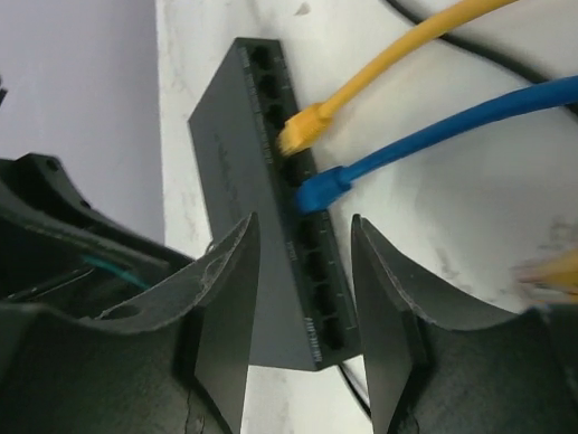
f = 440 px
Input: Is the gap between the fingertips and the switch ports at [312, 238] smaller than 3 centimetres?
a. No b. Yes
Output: a.
